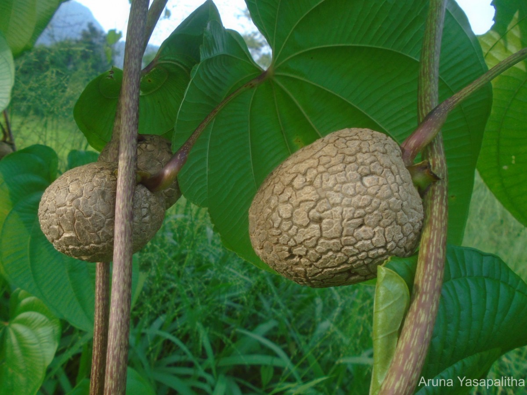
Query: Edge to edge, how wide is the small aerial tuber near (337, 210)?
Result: About 8 centimetres.
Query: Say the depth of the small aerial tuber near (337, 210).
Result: About 32 centimetres.
